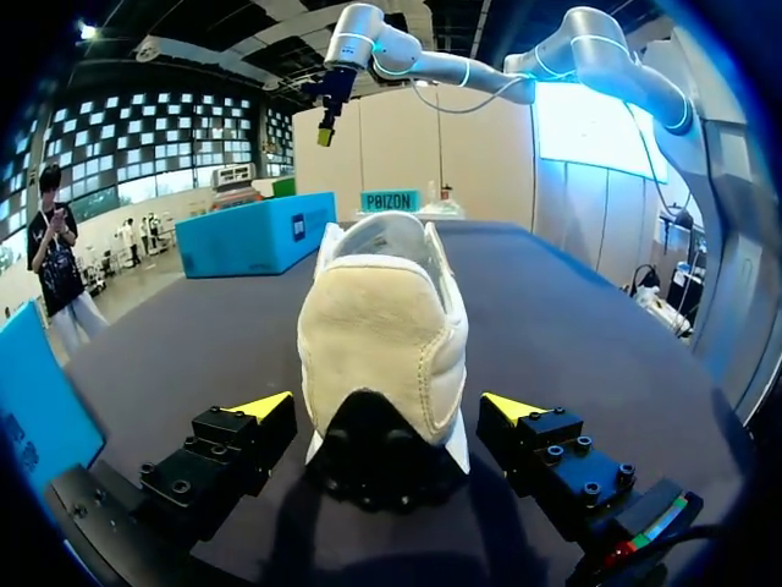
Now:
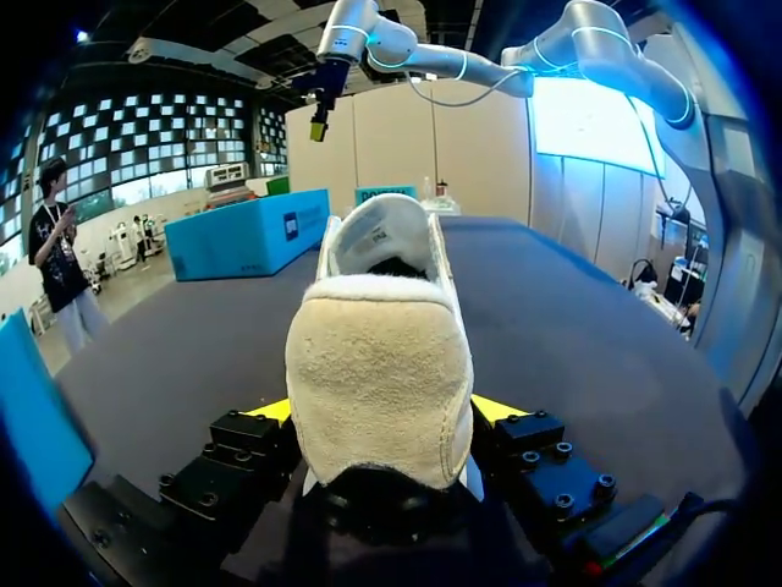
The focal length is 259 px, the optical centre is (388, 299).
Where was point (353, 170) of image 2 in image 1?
[359, 173]
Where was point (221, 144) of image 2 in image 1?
[228, 145]
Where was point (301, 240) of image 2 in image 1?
[308, 241]
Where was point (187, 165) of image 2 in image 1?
[193, 165]
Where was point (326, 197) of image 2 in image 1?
[333, 200]
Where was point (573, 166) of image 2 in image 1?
[577, 172]
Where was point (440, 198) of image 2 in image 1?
[444, 202]
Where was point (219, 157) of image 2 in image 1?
[225, 157]
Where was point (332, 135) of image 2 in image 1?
[339, 139]
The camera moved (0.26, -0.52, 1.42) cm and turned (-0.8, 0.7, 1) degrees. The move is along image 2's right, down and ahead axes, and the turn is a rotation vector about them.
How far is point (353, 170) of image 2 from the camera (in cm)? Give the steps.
Match in image 1: (359, 173)
Lens distortion: too large to triangulate
Estimated depth ≈ 226.2 cm
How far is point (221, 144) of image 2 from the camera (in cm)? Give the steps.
Match in image 1: (228, 145)
Lens distortion: too large to triangulate
Estimated depth ≈ 502.6 cm
